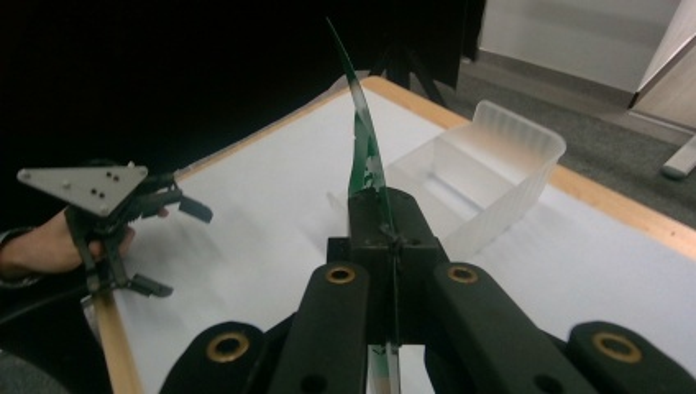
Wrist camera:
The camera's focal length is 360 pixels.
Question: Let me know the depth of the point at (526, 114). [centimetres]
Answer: Close to 158 cm.

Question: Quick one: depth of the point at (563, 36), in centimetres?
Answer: 155 cm.

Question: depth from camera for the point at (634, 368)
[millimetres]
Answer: 49 mm from the camera.

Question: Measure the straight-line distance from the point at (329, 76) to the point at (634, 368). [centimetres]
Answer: That's roughly 169 cm.

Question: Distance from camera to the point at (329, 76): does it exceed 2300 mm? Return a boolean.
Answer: False

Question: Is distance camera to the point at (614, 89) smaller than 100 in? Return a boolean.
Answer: True

